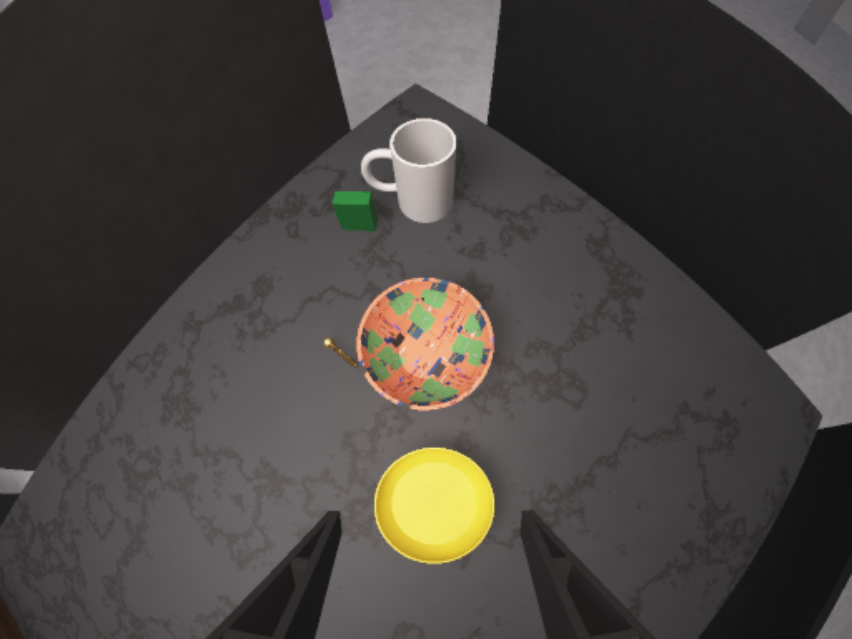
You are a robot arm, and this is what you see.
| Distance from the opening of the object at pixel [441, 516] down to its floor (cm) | 2.1 |
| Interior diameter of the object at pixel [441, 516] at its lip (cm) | 10.9 |
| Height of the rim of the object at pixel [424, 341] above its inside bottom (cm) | 4.4 |
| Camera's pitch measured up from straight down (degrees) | 18 |
